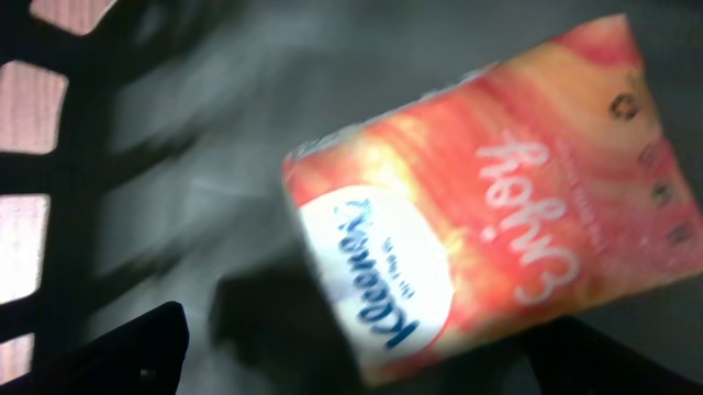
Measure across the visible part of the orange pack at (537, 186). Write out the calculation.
Physical span: about 7.0 cm
Opposite edges: (315, 270), (665, 139)
Span in the image = sqrt((665 - 315)^2 + (270 - 139)^2) = 374 px
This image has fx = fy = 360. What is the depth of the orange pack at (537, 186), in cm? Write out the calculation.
Distance from the camera = focal length * physical span / span in the image = 360 * 7.0 / 374 = 6.7 cm
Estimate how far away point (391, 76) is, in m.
0.098
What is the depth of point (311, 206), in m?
0.074
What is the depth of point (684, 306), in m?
0.094
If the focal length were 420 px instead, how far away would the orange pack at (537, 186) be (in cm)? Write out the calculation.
Distance from the camera = focal length * physical span / span in the image = 420 * 7.0 / 374 = 7.9 cm
